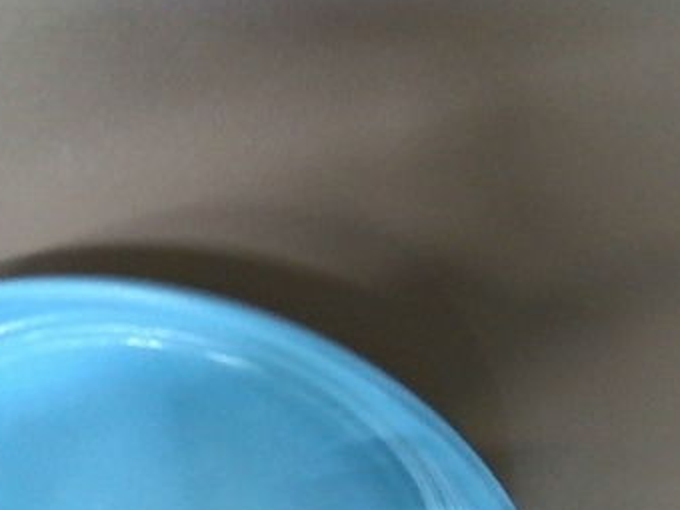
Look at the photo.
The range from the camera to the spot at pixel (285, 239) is 0.159 meters.
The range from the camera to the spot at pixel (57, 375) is 0.162 meters.
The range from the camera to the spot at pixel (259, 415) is 0.166 meters.
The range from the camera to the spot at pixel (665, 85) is 0.148 meters.
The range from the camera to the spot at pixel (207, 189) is 0.155 meters.
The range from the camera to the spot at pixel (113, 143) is 0.151 meters.
